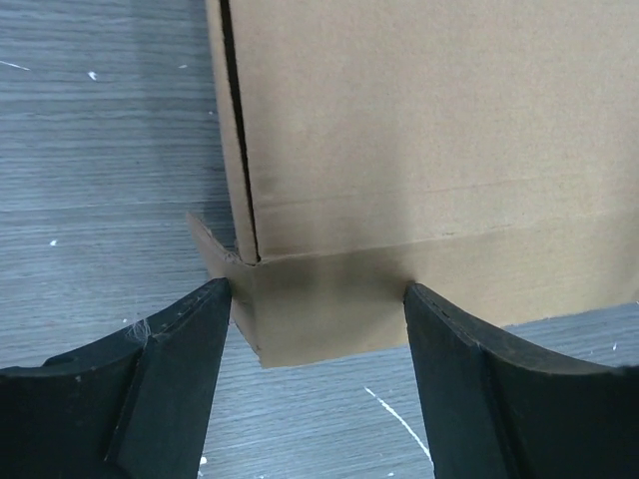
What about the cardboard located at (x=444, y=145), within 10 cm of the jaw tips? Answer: Yes.
